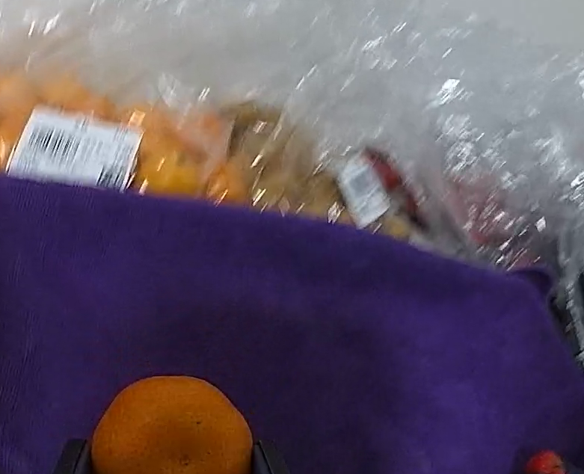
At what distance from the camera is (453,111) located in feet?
1.01

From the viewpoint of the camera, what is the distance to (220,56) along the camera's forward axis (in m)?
0.25

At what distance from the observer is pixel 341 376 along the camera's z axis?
19.1cm

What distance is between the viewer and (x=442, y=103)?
11.98 inches

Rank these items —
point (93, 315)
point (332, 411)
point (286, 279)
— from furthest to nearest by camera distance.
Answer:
point (286, 279) → point (332, 411) → point (93, 315)

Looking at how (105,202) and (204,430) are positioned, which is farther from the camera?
(105,202)

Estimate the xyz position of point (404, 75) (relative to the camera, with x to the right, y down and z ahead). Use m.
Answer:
(0.079, -0.108, 0.288)

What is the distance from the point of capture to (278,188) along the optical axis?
0.24m

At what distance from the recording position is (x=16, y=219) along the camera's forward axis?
5.59 inches

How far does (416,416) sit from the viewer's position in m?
0.20

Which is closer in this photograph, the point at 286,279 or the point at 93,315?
the point at 93,315

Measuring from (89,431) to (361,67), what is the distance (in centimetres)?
25.3

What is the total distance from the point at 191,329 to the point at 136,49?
0.16 m

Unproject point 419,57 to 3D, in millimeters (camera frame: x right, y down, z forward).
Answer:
(90, -122, 287)

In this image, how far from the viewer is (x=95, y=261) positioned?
0.16 m

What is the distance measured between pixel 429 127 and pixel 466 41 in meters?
0.07

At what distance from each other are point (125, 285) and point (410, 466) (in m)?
0.14

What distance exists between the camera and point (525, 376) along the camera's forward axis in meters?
0.25

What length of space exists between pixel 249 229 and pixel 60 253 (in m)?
0.08

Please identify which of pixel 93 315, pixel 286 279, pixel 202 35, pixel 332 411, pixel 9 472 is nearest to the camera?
pixel 9 472

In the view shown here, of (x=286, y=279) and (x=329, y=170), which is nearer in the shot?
(x=286, y=279)

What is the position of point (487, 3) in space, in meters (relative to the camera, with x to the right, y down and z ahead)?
(0.192, -0.220, 0.359)

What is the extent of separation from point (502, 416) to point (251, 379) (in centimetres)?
15.4
